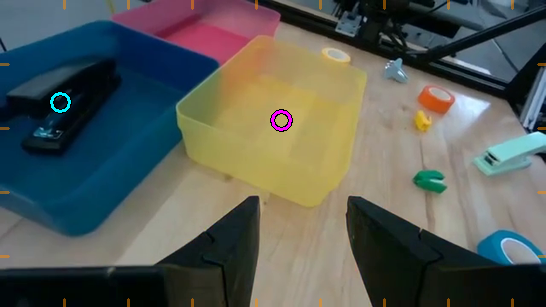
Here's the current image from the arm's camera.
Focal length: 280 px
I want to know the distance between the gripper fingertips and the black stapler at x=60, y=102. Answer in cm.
From the fingertips, the distance to the black stapler at x=60, y=102 comes to 29.3 centimeters.
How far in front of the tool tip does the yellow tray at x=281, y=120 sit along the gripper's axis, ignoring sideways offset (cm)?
The fingertips would draw level with the yellow tray at x=281, y=120 after a forward move of 30.5 centimeters.
